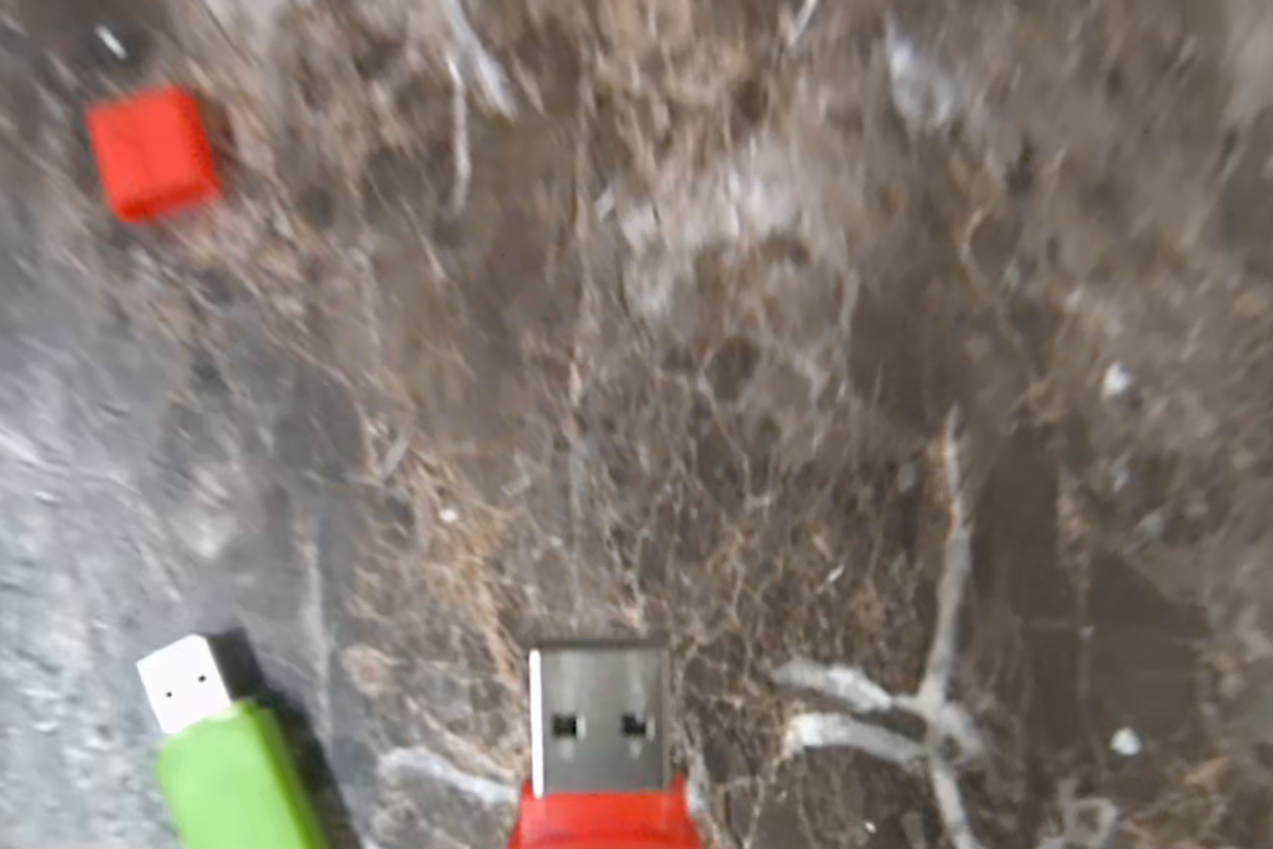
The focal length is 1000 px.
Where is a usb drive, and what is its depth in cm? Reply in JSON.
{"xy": [224, 769], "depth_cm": 16.2}
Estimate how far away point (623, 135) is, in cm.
16.8
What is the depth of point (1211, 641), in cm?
16.2
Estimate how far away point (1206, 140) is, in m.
0.163
